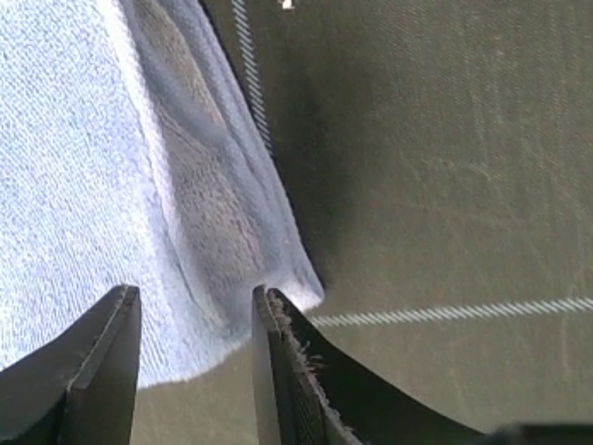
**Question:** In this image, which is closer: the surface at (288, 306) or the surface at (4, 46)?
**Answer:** The surface at (288, 306)

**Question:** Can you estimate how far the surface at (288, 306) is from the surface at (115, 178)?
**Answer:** About 62 mm

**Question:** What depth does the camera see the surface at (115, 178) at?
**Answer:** About 165 mm

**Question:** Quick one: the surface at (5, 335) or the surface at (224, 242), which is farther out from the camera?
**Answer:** The surface at (5, 335)

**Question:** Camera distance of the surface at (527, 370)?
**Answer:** About 189 mm

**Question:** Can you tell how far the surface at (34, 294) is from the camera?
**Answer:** About 192 mm

